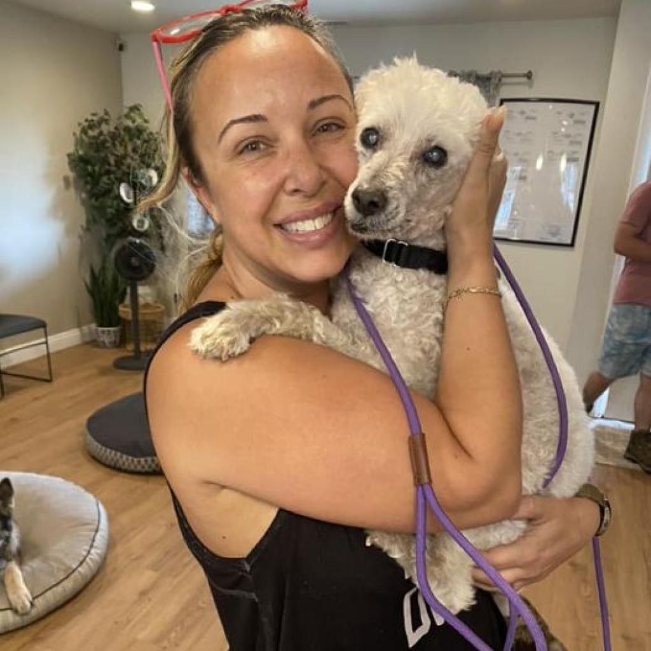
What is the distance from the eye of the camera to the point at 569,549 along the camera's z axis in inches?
39.6

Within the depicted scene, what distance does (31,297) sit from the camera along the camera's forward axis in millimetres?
5047

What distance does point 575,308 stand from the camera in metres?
4.28

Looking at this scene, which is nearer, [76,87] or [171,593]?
[171,593]

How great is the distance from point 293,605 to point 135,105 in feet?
17.9

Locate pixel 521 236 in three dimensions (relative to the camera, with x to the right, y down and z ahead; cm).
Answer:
(156, -71, 478)

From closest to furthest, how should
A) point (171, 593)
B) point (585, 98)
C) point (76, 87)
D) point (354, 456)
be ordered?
1. point (354, 456)
2. point (171, 593)
3. point (585, 98)
4. point (76, 87)

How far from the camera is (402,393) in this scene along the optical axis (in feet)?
2.40

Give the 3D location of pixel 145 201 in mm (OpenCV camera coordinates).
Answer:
(-318, -220, 1061)

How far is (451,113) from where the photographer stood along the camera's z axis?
1010mm

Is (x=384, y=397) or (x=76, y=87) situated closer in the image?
(x=384, y=397)

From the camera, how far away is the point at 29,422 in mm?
3828

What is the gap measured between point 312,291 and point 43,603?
1.90 metres

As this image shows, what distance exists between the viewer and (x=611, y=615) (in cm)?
245

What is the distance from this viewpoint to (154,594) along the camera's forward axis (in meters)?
2.41

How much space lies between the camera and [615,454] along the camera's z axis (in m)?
3.77

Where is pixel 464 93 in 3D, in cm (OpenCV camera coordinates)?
(24, -40, 103)

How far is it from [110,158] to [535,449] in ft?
15.9

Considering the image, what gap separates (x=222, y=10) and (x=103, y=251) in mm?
5176

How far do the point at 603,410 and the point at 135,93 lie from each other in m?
4.97

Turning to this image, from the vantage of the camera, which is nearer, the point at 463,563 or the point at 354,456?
the point at 354,456

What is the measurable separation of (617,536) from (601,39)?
11.2ft

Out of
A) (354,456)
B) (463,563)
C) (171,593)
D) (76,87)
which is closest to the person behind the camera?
(354,456)
